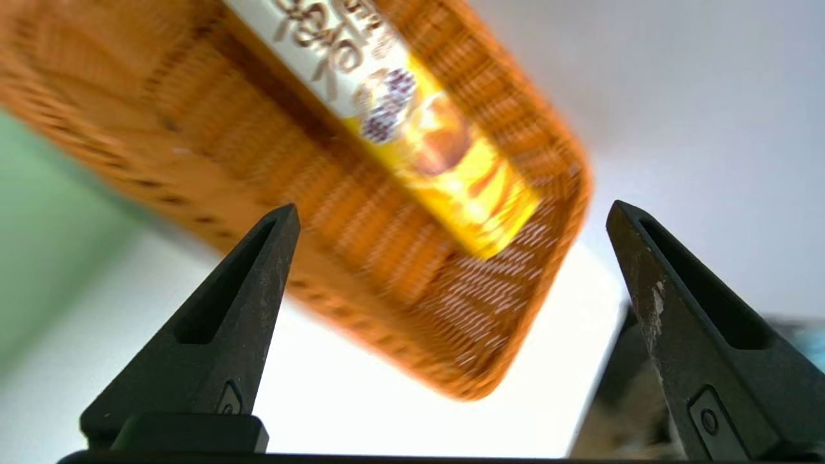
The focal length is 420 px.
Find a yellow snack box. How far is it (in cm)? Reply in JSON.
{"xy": [412, 122], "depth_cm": 23.6}
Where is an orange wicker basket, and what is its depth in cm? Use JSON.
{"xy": [400, 270], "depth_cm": 30.6}
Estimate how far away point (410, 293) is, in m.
0.31
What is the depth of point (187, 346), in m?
0.07
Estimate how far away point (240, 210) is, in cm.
21.4
